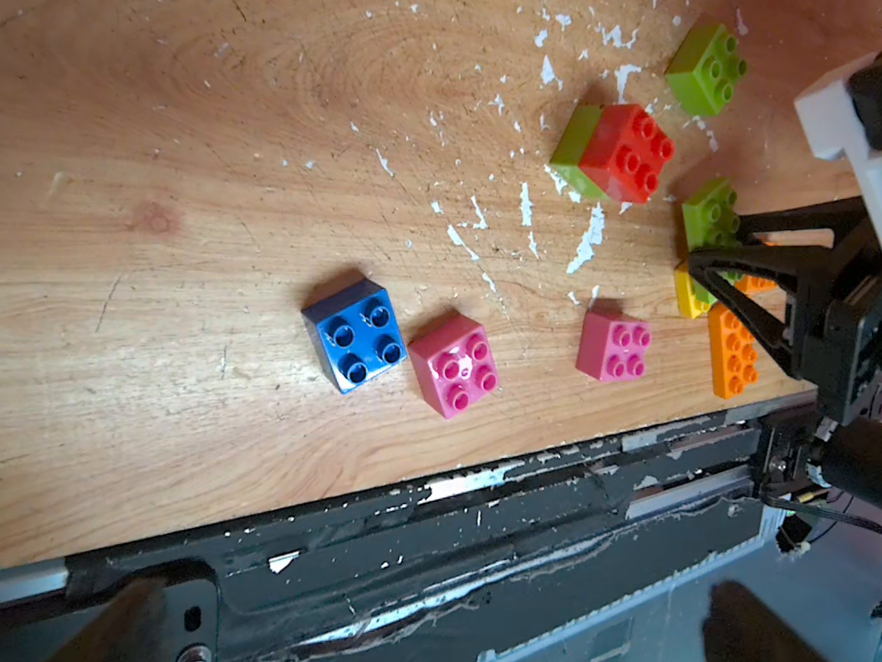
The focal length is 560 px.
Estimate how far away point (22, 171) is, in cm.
17.5
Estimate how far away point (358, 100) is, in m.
0.224
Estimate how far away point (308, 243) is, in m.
0.226
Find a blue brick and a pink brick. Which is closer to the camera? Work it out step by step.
Blue brick: at (354, 330), depth ≈ 21.9 cm
Pink brick: at (450, 354), depth ≈ 24.7 cm
Depths: 21.9 < 24.7
Closer to the camera: blue brick
